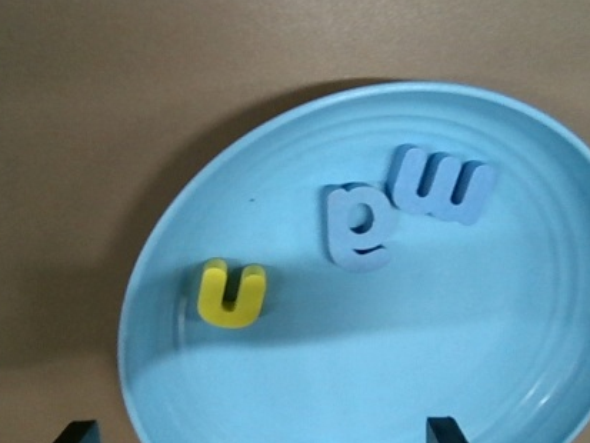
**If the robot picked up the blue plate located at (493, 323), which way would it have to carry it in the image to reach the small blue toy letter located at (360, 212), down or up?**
up

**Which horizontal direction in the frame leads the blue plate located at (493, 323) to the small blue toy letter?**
left

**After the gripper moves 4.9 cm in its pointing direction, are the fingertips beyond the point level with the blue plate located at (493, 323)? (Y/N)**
N

